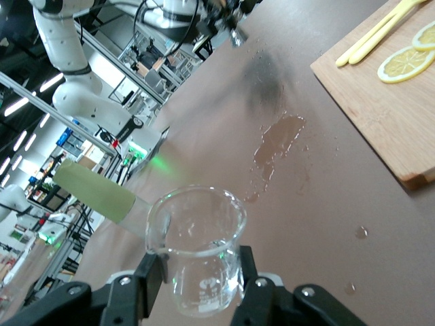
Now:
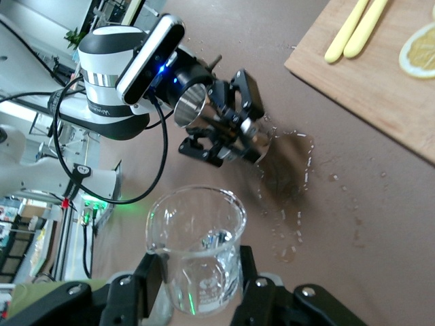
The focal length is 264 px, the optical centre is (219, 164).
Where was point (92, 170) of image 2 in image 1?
[144, 124]
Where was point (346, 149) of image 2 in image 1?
[323, 130]
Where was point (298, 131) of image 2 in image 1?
[299, 115]
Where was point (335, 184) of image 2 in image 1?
[305, 153]
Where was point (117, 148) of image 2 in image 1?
[170, 117]
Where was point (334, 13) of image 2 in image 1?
[359, 32]
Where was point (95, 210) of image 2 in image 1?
[134, 157]
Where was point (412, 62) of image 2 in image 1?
[385, 70]
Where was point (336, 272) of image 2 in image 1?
[278, 209]
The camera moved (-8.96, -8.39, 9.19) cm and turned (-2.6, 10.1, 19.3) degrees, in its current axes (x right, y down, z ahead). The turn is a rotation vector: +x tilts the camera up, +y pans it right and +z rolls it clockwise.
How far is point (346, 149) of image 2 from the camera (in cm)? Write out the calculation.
Match in image 1: (323, 130)
Lens distortion: small
Without the rotation = (323, 130) rotated by (2.6, -10.1, -19.3) degrees = (256, 96)
Parallax in x = 256 − 346 = -90 px
Pixels from centre = 256 − 219 = 37 px
Depth = (focal length × move right − pixels from centre × move ahead) ÷ parallax = (264 × (-8.96) − 37 × 9.19) ÷ (-90) = (-2365.44 − 340.03) ÷ (-90) = -2705.47 ÷ (-90) = 30.1 cm
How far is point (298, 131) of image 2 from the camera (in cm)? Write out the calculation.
Match in image 1: (299, 115)
Lens distortion: small
Without the rotation = (299, 115) rotated by (2.6, -10.1, -19.3) degrees = (230, 89)
Parallax in x = 230 − 298 = -68 px
Pixels from centre = 230 − 219 = 11 px
Depth = (focal length × move right − pixels from centre × move ahead) ÷ parallax = (264 × (-8.96) − 11 × 9.19) ÷ (-68) = (-2365.44 − 101.09) ÷ (-68) = -2466.53 ÷ (-68) = 36.3 cm
